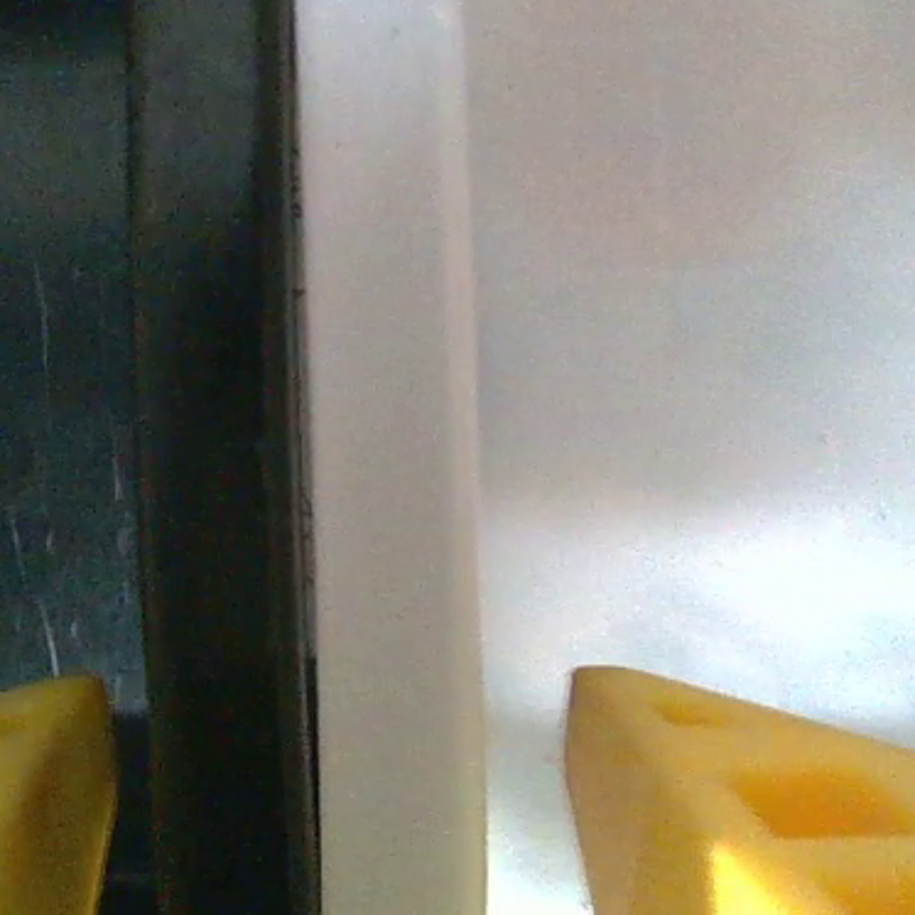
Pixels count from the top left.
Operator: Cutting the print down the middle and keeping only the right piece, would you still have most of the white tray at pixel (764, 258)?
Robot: yes
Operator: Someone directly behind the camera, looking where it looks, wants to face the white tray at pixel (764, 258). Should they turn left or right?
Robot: right
